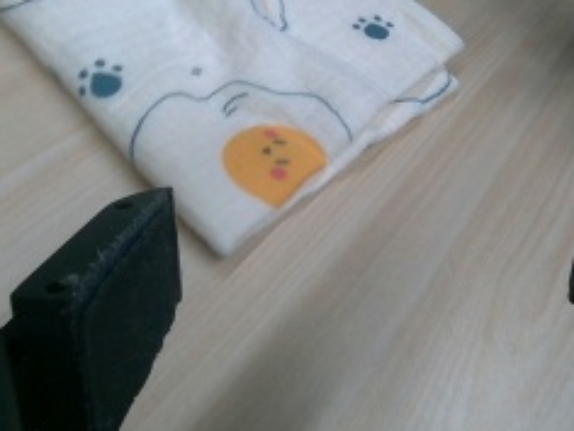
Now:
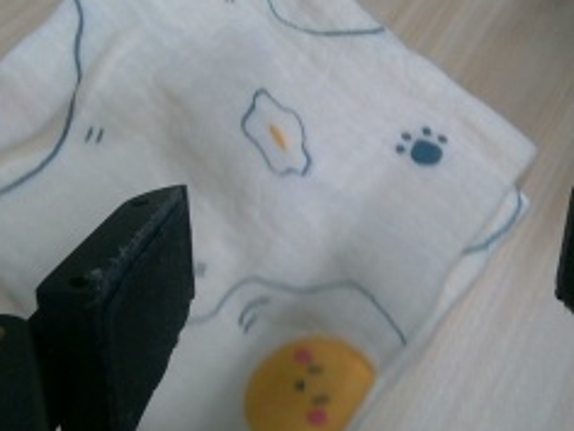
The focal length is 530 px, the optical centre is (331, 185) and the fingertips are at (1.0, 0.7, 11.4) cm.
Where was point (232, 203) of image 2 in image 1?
[224, 32]
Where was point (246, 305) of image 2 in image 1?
[230, 99]
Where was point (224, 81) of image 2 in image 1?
out of view
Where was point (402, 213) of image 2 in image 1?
[356, 64]
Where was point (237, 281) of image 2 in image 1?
[223, 83]
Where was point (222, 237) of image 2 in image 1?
[215, 56]
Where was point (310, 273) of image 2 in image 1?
[280, 83]
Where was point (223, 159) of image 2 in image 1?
[221, 0]
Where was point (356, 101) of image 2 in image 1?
out of view
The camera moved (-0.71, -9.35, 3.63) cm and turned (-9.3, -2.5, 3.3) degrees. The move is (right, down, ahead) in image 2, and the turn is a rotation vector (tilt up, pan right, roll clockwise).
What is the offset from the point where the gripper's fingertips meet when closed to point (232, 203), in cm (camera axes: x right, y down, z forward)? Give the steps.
Match in image 1: (224, 32)
Lens distortion: small
With the camera's turn undone = (224, 32) rotated by (9.3, 2.5, -3.3) degrees = (230, -59)
Disparity in y = -59 − 203 = -262 px
Pixels from centre = -59 − 185 = -244 px
Depth = (focal length × move down − pixels from centre × move ahead) ÷ disparity = (530 × (-9.35) − (-244) × 3.63) ÷ (-262) = (-4955.5 − (-885.72)) ÷ (-262) = -4069.78 ÷ (-262) = 15.5 cm
Right of the camera = (x − centre x) × depth ÷ focal length = (232 − 331) × 15.5 ÷ 530 = -2.9 cm
Down from the camera = (y − centre y) × depth ÷ focal length = (203 − 185) × 15.5 ÷ 530 = 0.5 cm
From the fingertips = (right, down, depth) − fingertips = (-2.9, 0.5, 15.5) − (1.0, 0.7, 11.4) = (-3.9, -0.2, 4.1) cm
Is that point where the fingertips would close? no
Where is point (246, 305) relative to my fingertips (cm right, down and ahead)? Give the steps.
Match in image 1: (230, 99)
Lens distortion: small
With the camera's turn undone = (230, 99) rotated by (9.3, 2.5, -3.3) degrees = (243, 14)
Disparity in y = 14 − 305 = -291 px
Pixels from centre = 14 − 185 = -171 px
Depth = (focal length × move down − pixels from centre × move ahead) ÷ disparity = (530 × (-9.35) − (-171) × 3.63) ÷ (-291) = (-4955.5 − (-620.73)) ÷ (-291) = -4334.77 ÷ (-291) = 14.9 cm
Right of the camera = (x − centre x) × depth ÷ focal length = (246 − 331) × 14.9 ÷ 530 = -2.4 cm
Down from the camera = (y − centre y) × depth ÷ focal length = (305 − 185) × 14.9 ÷ 530 = 3.4 cm
From the fingertips = (right, down, depth) − fingertips = (-2.4, 3.4, 14.9) − (1.0, 0.7, 11.4) = (-3.4, 2.7, 3.5) cm
Is that point where the fingertips would close? no
